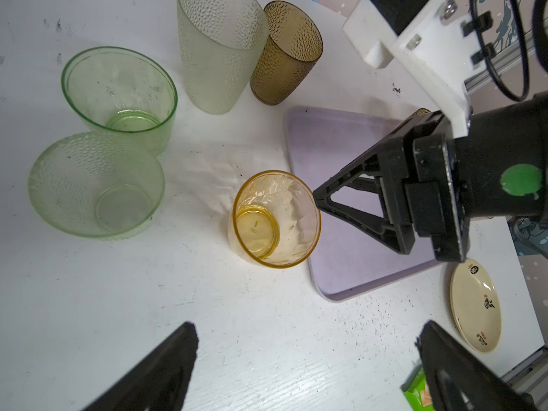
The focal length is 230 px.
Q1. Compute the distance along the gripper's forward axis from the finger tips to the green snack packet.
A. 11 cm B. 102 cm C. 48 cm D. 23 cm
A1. A

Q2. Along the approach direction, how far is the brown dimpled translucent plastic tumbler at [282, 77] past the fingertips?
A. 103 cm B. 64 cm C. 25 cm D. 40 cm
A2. C

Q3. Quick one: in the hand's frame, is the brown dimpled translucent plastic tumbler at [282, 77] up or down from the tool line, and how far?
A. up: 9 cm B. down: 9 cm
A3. A

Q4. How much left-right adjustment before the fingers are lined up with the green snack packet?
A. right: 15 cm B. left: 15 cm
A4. A

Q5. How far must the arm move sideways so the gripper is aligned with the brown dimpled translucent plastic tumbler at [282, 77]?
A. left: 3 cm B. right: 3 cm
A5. A

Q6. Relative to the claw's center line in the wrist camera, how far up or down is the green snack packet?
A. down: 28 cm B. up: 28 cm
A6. A

